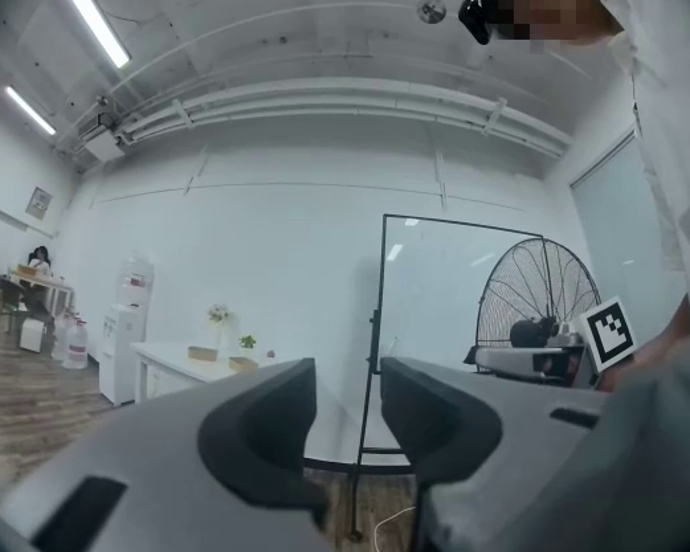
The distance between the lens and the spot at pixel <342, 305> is 1.4 m.
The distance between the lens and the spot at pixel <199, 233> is 1.5 m.
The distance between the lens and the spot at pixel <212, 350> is 1.0 m.
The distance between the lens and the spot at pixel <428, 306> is 1.0 m.
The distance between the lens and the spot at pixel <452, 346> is 1.0 m.
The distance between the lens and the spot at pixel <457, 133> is 1.8 m.
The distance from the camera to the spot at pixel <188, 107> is 1.3 m.
